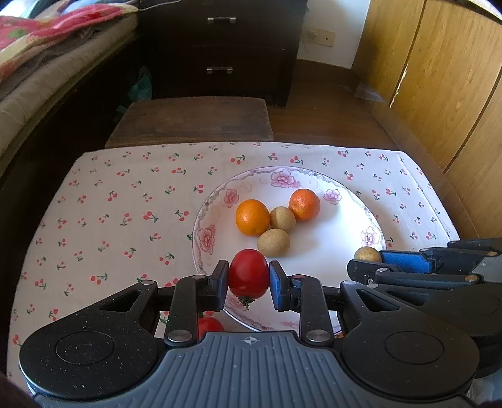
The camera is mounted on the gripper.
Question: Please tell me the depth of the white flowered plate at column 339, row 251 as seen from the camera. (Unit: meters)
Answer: 0.229 m from the camera.

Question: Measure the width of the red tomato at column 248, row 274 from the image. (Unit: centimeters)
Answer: Close to 2.9 cm.

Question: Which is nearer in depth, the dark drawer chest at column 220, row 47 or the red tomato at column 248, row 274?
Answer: Closer: the red tomato

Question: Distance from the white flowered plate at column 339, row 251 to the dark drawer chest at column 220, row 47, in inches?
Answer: Around 30.5 in, point to point.

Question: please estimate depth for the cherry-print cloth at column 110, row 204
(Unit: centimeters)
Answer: About 25.0 cm.

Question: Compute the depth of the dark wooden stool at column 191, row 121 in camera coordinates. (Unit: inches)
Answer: 14.4 in, roughly.

